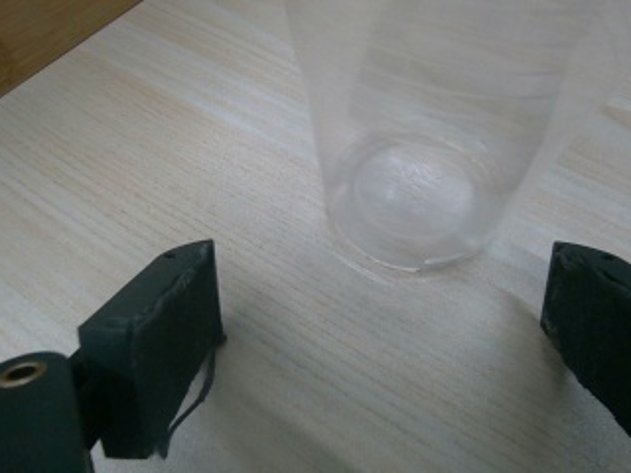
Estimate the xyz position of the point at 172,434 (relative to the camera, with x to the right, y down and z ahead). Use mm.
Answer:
(-30, 42, 93)

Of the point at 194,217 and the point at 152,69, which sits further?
the point at 152,69

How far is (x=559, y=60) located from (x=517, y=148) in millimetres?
46

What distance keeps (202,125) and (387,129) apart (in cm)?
5.9

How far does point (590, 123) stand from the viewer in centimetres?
12.7

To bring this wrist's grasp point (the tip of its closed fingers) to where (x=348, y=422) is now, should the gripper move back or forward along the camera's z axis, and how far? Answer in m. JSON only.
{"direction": "back", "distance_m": 0.021}

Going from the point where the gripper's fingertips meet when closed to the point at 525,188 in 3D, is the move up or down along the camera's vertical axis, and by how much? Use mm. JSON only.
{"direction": "up", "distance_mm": 20}

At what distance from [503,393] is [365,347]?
3.2 centimetres

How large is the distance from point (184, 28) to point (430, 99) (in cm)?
9.7

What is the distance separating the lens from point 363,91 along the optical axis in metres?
0.14

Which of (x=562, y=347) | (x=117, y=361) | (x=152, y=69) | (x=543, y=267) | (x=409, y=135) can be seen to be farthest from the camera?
(x=152, y=69)

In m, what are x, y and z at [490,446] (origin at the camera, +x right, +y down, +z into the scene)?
(0.036, 0.044, 0.086)

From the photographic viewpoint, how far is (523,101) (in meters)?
0.13

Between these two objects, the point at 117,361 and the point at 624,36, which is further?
the point at 624,36

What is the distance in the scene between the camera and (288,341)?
0.331 feet

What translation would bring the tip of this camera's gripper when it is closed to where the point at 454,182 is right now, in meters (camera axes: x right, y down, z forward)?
(0.023, -0.022, 0.007)

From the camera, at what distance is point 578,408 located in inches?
3.50

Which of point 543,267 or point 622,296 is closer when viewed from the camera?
point 622,296

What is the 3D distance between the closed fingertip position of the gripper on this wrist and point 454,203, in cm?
2.7

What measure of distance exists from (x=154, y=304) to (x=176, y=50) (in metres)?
0.12

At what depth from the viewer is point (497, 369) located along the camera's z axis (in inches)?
3.69

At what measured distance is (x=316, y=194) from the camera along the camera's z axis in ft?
0.40

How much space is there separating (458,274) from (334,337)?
0.04 metres

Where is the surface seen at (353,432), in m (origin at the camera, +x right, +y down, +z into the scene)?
(0.008, 0.041, 0.090)

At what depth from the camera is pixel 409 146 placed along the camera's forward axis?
4.98 inches

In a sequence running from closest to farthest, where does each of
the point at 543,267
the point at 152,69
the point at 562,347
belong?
1. the point at 562,347
2. the point at 543,267
3. the point at 152,69

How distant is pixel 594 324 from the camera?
0.07m
